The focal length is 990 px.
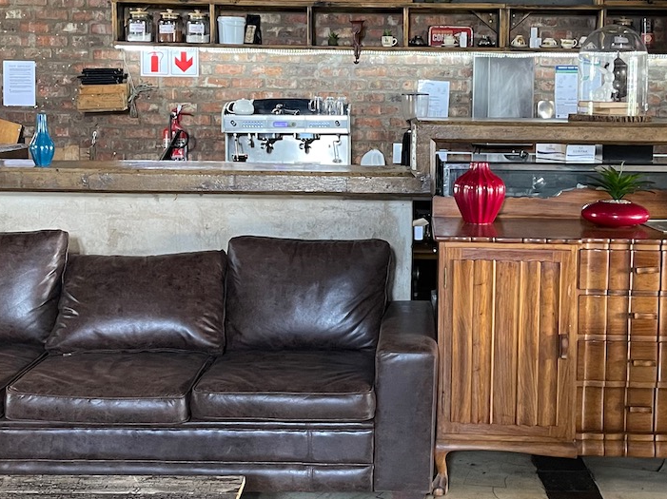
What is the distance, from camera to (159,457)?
3486 mm

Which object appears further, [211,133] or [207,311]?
[211,133]

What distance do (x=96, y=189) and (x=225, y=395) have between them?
1314mm

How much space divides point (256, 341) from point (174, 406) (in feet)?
1.86

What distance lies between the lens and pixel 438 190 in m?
5.04

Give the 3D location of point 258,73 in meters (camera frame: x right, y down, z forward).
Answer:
(-0.52, -1.23, 6.85)

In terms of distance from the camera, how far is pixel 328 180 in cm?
415

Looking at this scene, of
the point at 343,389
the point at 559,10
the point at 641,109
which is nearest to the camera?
the point at 343,389

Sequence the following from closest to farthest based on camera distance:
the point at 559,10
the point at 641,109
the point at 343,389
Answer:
the point at 343,389 → the point at 641,109 → the point at 559,10

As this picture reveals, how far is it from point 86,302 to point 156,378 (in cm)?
59

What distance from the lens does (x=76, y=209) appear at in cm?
438

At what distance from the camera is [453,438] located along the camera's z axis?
3.61 metres

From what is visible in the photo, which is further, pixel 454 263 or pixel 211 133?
pixel 211 133

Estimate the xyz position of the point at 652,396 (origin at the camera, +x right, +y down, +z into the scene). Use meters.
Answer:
(1.16, 0.53, 3.58)

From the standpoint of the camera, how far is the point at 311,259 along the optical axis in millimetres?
3939

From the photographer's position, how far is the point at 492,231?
362 cm

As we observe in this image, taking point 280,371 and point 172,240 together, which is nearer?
point 280,371

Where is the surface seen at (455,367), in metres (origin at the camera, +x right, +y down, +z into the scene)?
(0.44, 0.42, 3.59)

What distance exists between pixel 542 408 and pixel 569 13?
3.87m

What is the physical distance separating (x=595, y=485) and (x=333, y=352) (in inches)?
43.6

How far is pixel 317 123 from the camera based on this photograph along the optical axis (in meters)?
6.58

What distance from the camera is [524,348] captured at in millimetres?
3549

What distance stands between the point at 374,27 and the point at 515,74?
1028 mm
